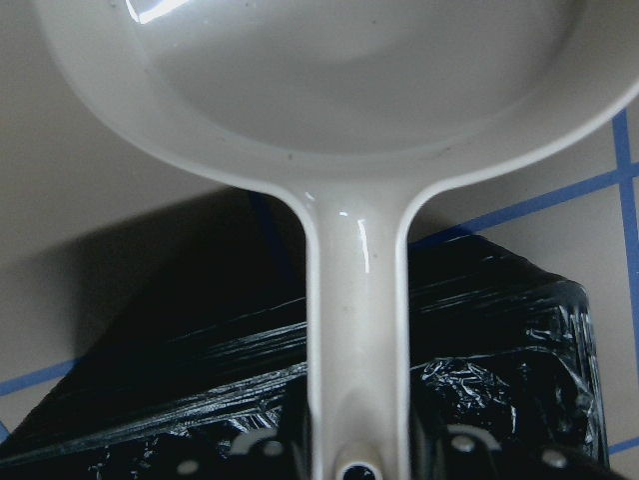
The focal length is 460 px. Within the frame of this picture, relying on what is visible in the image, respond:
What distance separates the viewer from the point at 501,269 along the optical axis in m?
0.243

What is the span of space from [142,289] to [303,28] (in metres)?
0.207

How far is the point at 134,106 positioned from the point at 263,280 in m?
0.175

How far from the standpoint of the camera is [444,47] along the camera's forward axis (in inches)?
6.94

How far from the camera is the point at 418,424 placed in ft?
0.402

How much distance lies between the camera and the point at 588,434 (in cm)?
22.6

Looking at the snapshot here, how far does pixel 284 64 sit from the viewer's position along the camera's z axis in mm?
182

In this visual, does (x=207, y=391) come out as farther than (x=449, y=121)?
Yes

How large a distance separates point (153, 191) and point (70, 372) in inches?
5.00

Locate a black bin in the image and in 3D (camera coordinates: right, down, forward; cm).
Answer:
(499,339), at (8.3, 4.5, 21.5)

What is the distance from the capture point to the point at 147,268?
1.007ft

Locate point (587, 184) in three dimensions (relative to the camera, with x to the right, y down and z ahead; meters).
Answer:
(0.180, -0.039, 0.313)

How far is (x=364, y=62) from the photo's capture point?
0.592 ft

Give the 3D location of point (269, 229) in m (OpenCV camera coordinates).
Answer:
(-0.034, -0.008, 0.305)

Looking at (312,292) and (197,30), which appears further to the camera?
(197,30)

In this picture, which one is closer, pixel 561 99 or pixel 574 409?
pixel 561 99

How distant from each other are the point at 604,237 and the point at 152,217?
30.9 cm

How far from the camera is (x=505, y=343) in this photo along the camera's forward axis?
0.214 meters
